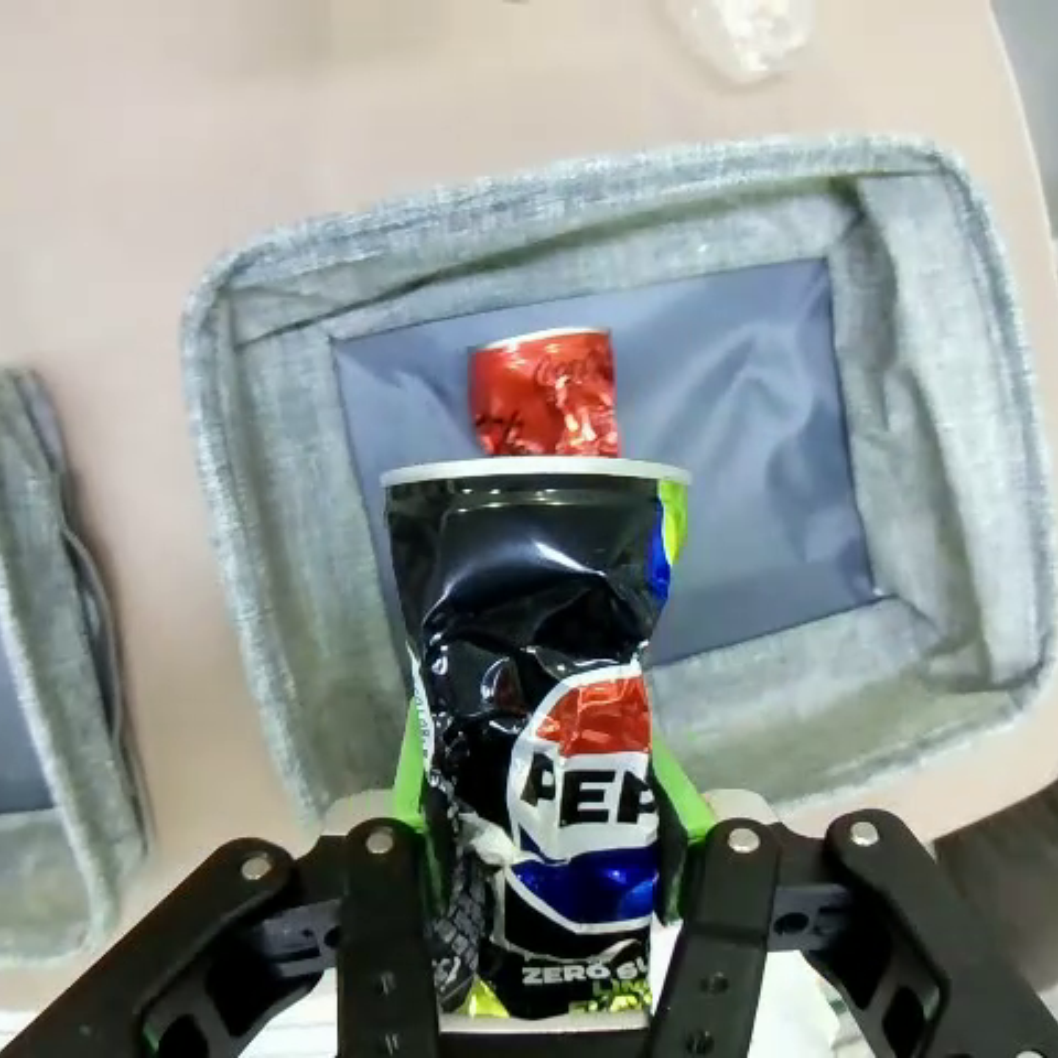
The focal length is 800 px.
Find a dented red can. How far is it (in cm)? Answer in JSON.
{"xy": [543, 395], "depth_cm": 25.8}
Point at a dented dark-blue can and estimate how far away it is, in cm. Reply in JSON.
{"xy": [532, 715], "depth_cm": 11.0}
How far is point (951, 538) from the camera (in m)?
0.285
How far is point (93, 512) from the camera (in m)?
0.294
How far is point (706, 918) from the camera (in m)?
0.088
